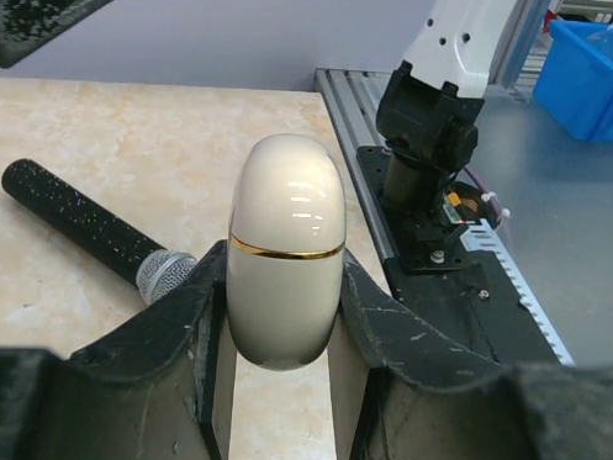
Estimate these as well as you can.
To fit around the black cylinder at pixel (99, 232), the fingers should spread 3.6 cm.
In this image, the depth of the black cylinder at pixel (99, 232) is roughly 44.3 cm.
